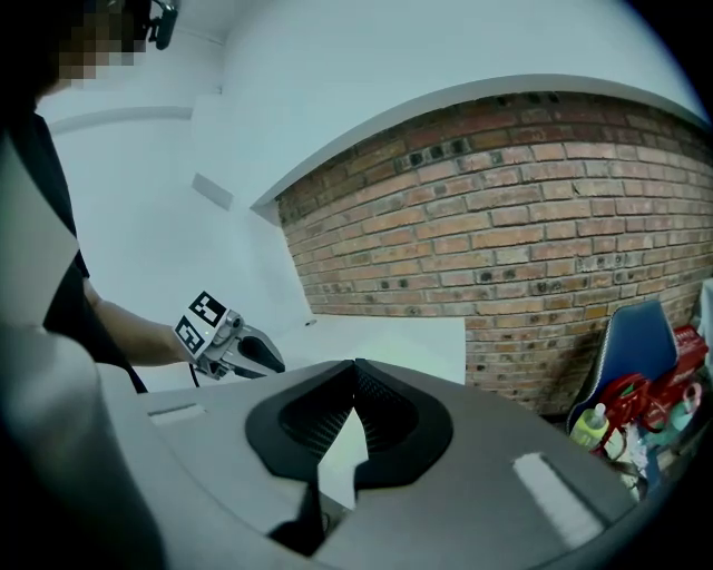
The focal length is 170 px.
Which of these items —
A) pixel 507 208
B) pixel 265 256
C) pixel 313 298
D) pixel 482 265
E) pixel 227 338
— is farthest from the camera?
pixel 313 298

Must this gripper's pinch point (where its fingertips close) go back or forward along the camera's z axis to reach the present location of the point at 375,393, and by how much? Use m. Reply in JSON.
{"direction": "back", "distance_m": 0.033}

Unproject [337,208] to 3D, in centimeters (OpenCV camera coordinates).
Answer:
(-8.5, -29.5, 66.1)

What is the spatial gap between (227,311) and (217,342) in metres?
0.056

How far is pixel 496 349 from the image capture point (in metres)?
0.523

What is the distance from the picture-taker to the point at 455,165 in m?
0.407

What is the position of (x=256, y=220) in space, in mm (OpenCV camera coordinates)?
(-519, -304, 765)

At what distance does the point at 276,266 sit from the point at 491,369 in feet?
3.738

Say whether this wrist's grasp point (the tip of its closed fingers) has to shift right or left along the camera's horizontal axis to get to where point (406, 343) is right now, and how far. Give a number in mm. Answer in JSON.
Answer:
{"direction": "right", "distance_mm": 168}

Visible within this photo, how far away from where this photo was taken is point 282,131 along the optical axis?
1.537ft

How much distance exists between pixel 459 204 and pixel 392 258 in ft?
0.968

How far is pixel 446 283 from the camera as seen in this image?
55.1 centimetres

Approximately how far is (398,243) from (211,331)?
573 mm

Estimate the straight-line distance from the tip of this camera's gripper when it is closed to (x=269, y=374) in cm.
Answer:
21.3

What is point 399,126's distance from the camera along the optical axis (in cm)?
43.0

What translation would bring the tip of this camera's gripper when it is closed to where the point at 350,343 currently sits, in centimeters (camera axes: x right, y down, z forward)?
(-2.1, 18.8, 50.7)

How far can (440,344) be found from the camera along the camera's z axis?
0.473 m

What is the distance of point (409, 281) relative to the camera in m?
0.617

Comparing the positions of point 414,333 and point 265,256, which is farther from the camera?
point 265,256

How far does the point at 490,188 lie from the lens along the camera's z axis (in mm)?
382

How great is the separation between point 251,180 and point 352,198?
0.492m

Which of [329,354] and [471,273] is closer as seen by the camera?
[471,273]

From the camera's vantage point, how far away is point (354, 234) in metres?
0.664

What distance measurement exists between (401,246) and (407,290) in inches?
6.68

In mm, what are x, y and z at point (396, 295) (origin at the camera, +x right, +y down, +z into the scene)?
(155, 63, 668)

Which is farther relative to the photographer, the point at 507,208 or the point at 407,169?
the point at 407,169

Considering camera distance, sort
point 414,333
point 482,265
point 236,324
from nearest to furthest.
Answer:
point 236,324, point 482,265, point 414,333
